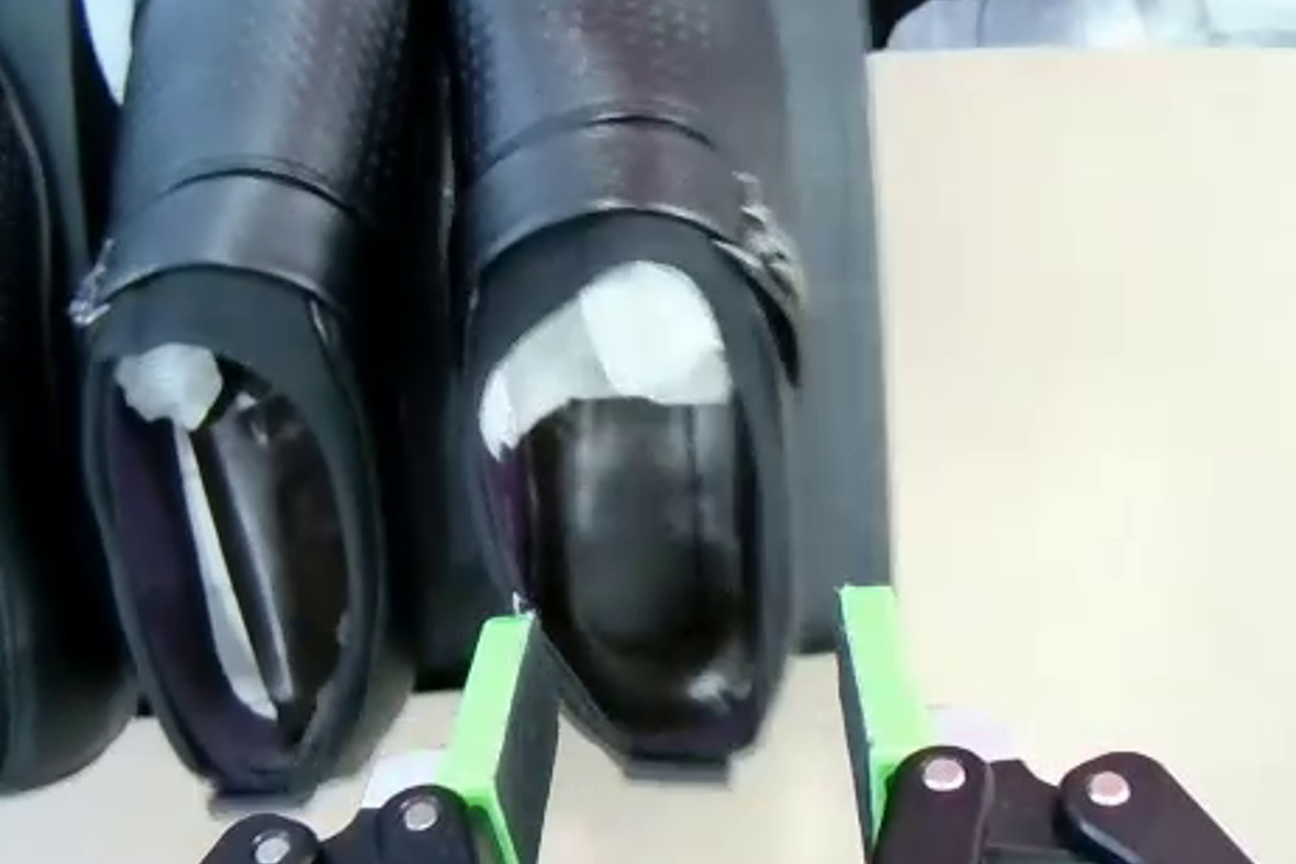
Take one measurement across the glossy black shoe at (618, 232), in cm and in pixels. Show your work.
Real size ≈ 6.4 cm
Endpoints: (461, 238), (781, 227)
Size in pixels = √((781 - 461)² + (238 - 227)²) = 320 px
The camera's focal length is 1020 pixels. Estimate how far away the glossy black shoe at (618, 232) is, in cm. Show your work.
Distance = focal length · real size / size in pixels = 1020 · 6.4 / 320 = 20.4 cm
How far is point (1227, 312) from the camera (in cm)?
37.9
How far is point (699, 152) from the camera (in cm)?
19.9
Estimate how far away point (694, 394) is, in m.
0.192
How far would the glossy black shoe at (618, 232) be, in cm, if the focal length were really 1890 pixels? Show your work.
Distance = focal length · real size / size in pixels = 1890 · 6.4 / 320 = 37.8 cm
